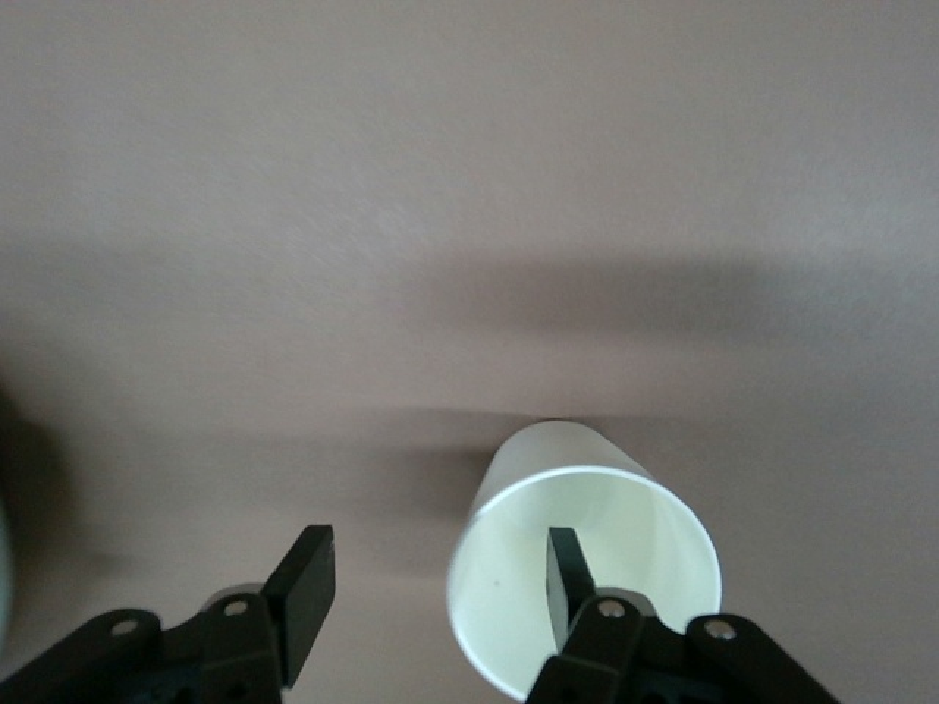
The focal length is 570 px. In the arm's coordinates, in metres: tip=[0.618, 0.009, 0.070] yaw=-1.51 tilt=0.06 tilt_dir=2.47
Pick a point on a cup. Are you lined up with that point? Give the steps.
Cup: pixel (501, 575)
Spot straight below the gripper: (457, 481)
Offset right in the picture ≈ 0.018 m
Offset up in the picture ≈ -0.020 m
Picture right, in the arm's axes = (cos(yaw), sin(yaw)) = (cos(-1.51), sin(-1.51)) = (0.061, -0.998)
Picture up, in the arm's axes = (-sin(yaw), cos(yaw)) = (0.998, 0.061)
Move = offset right * picture right + offset up * picture up = 0.018 * (0.061, -0.998) + (-0.020) * (0.998, 0.061) = (-0.019, -0.019) m
New position = tip + move = (0.618, 0.009) + (-0.019, -0.019) = (0.599, -0.010) m
Length of the move = sqrt((-0.019)^2 + (-0.019)^2) = 0.027 m
Lined up (within 0.02 m)? 0.027 >= 0.02, so no
